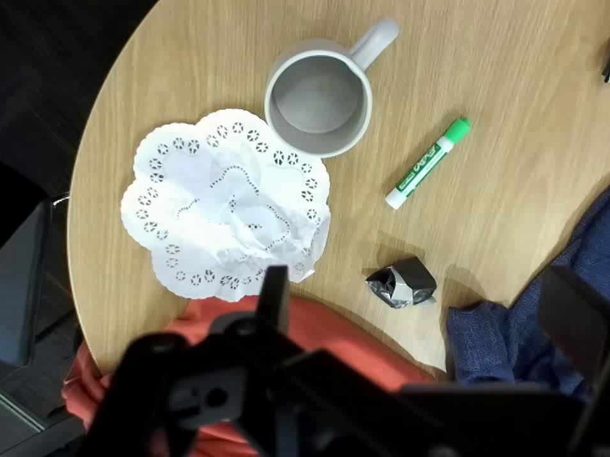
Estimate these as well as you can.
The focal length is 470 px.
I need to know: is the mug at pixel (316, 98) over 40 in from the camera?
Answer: No
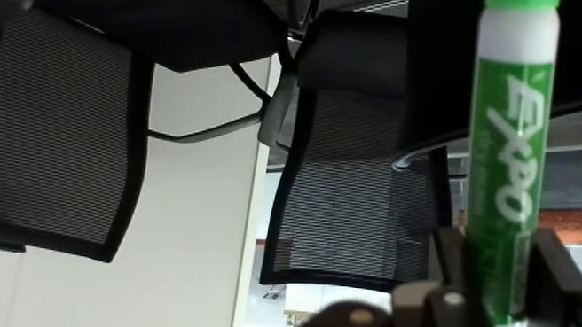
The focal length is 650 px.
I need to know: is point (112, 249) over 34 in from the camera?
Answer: Yes
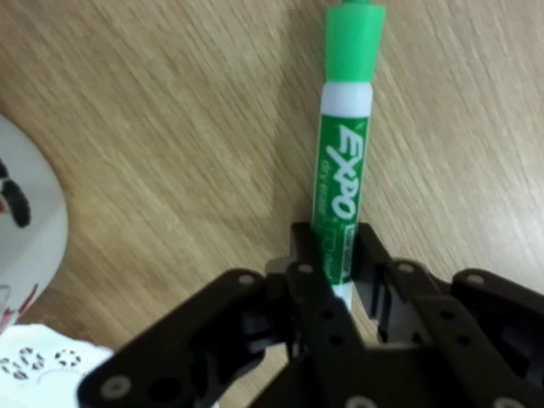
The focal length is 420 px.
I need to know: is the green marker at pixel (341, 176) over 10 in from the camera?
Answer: No
